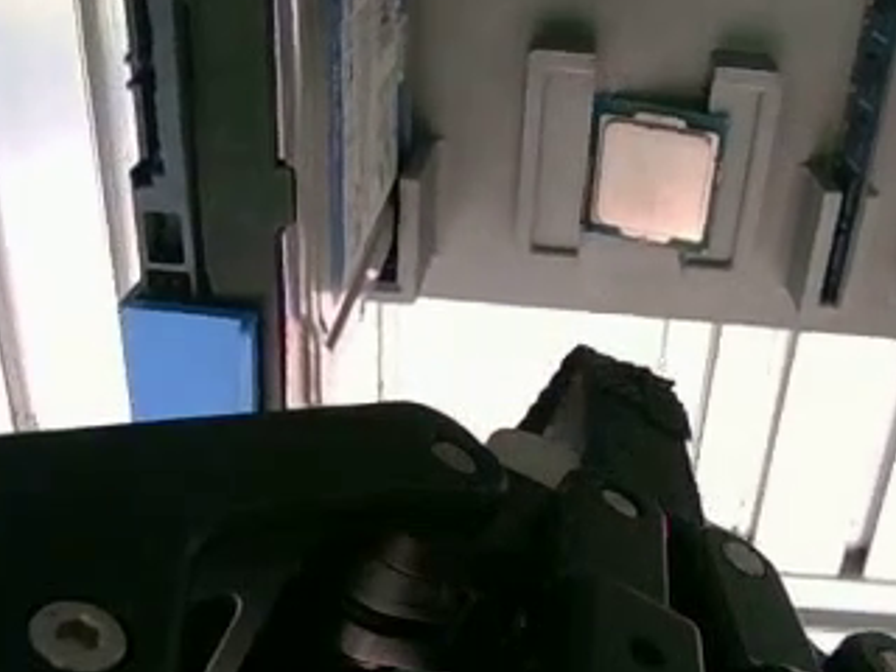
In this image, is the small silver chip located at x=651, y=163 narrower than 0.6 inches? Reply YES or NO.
NO
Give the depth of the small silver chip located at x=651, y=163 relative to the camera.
approx. 11.6 inches
